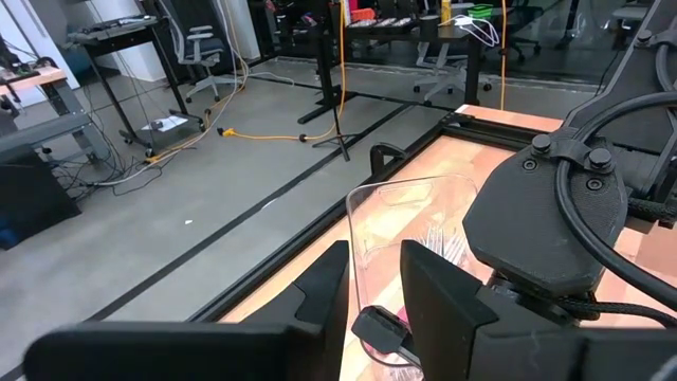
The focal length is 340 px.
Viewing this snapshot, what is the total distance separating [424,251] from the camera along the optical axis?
96 mm

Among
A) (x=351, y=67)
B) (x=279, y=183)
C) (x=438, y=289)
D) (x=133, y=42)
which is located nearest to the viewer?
(x=438, y=289)

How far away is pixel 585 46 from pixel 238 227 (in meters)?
3.793

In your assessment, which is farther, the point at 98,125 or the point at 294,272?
the point at 98,125

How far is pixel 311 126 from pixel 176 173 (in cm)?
116.1

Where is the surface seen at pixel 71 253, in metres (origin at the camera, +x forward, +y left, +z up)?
(1.994, 1.590, -0.352)

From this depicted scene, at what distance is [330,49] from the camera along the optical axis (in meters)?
2.864

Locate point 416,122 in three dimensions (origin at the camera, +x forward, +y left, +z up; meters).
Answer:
(2.779, -0.606, 0.579)

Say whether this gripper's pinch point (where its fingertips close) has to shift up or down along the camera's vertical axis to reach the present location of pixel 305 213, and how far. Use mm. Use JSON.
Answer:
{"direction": "down", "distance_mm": 96}

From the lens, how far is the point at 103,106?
12.417ft

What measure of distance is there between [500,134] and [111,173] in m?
2.976

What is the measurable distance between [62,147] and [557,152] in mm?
3953

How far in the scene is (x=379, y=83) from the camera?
3626 mm

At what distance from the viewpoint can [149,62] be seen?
4.091 meters

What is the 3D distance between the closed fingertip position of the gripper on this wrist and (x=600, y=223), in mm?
110

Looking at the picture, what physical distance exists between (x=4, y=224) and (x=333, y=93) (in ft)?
8.319

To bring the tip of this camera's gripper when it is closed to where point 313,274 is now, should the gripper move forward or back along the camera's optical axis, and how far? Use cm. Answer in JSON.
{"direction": "back", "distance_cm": 3.1}

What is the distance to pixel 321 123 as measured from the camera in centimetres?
303.1

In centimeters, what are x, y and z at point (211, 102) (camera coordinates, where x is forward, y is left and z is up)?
(386.1, 147.7, 103.5)

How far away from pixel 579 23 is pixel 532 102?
4.746 feet

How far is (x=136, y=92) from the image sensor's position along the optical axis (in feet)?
13.285

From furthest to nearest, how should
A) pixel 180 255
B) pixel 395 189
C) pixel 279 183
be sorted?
pixel 279 183 → pixel 180 255 → pixel 395 189

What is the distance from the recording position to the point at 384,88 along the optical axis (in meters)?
3.491

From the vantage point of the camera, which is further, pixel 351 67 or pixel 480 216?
pixel 351 67

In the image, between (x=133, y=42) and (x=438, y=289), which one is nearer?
(x=438, y=289)

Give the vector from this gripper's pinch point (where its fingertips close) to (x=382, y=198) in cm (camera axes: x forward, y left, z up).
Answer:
(36.3, -4.6, 1.2)

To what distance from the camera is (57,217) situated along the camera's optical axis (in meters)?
2.302
